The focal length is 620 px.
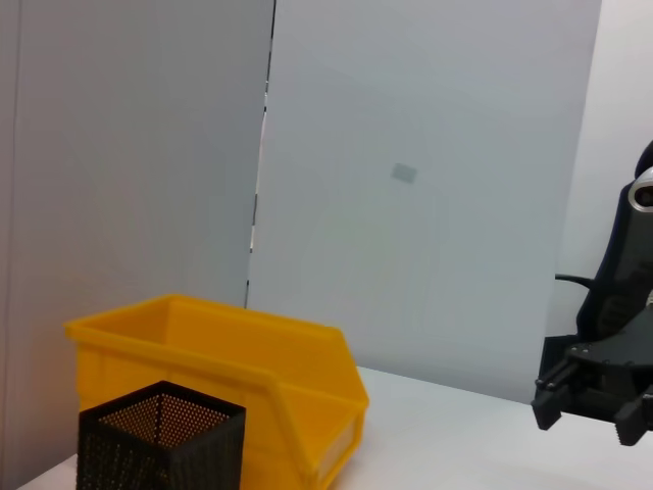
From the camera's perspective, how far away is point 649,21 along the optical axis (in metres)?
2.244

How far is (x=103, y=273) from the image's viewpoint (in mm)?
582

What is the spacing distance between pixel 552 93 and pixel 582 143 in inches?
69.73

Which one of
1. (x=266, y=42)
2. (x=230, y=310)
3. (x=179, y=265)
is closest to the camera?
(x=230, y=310)

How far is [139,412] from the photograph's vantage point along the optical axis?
0.408 m

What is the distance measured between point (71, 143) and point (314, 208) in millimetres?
375

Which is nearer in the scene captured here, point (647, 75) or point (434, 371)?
point (434, 371)

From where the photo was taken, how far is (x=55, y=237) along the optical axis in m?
0.520

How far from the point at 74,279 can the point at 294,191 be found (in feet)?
1.174

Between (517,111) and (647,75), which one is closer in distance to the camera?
(517,111)

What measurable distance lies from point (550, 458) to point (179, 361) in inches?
15.29

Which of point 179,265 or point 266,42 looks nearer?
point 179,265

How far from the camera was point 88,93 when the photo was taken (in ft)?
1.744

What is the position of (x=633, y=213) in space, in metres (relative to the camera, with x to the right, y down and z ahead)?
(1.071, -0.114, 2.145)

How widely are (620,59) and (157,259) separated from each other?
85.85 inches

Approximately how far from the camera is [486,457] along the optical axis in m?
0.606

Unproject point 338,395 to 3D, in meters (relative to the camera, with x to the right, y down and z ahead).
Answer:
(0.017, 0.133, 0.555)

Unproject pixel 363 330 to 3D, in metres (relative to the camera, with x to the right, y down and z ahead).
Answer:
(0.060, 0.113, 0.843)

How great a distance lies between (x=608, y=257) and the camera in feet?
7.055

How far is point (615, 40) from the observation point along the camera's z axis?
2.283m

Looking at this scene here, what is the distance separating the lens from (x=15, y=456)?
0.516 m

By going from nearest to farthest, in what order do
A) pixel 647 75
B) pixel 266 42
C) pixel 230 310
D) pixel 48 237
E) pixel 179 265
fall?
pixel 48 237 < pixel 230 310 < pixel 179 265 < pixel 266 42 < pixel 647 75

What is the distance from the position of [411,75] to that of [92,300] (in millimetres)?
472
